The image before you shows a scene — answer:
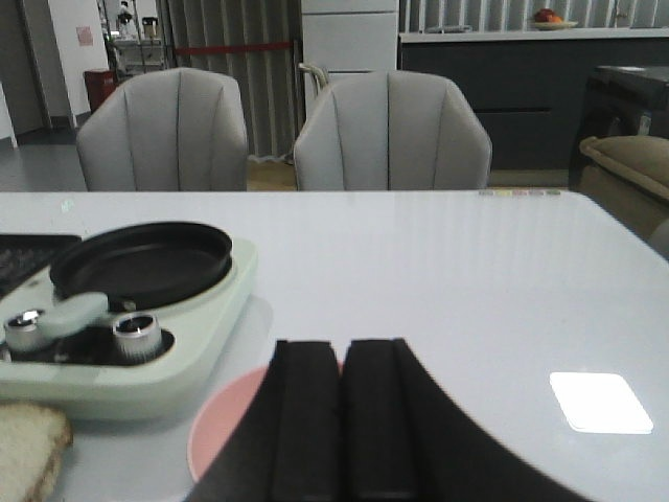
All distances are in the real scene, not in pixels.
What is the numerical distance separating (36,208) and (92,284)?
46.0 cm

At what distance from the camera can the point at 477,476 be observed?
0.234 feet

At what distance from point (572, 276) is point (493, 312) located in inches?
5.45

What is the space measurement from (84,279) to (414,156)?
971 mm

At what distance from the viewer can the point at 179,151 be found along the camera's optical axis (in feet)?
4.950

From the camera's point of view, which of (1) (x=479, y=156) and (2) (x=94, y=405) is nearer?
(2) (x=94, y=405)

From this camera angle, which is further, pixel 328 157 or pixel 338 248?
pixel 328 157

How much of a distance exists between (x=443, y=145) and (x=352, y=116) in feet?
0.791

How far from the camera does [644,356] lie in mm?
468

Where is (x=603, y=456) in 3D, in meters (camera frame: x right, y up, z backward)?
(0.191, -0.152, -0.363)

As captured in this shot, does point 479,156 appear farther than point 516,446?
Yes

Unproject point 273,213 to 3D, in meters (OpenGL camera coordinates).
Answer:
(-0.093, 0.040, -0.822)

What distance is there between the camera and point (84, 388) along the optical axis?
358mm

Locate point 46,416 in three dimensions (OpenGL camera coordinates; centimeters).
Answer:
(-19.5, -12.1, -35.5)

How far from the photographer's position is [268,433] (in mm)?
82

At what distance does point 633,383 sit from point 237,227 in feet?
1.758

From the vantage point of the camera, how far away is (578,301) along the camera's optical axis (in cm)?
55.8

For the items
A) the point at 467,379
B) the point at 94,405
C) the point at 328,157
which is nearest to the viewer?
the point at 94,405

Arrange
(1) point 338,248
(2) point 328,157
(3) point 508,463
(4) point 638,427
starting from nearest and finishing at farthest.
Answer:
(3) point 508,463
(4) point 638,427
(1) point 338,248
(2) point 328,157

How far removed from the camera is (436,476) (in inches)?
2.82

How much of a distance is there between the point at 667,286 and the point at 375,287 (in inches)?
13.01

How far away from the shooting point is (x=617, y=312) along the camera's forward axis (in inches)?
21.22

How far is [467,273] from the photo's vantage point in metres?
0.625
